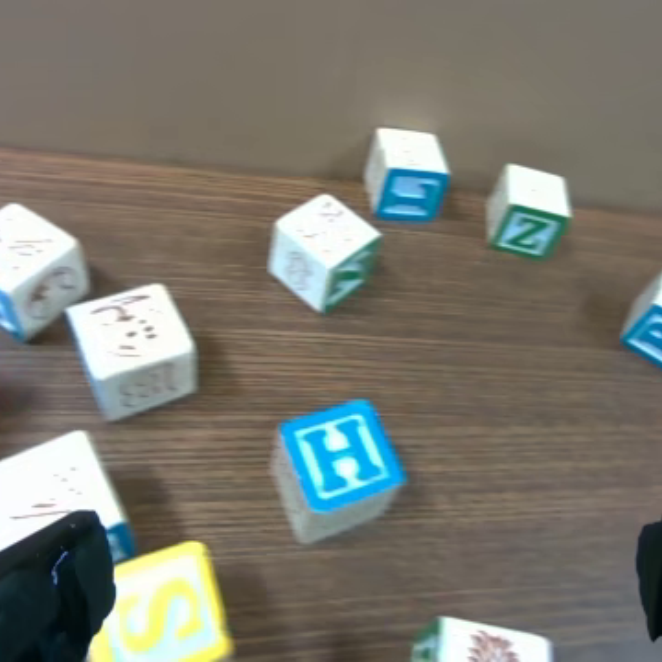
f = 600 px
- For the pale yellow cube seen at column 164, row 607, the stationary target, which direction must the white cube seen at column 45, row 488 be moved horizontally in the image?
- right
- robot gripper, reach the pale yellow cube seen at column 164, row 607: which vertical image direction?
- down
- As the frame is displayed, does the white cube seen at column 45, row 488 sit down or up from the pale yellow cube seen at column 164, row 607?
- up
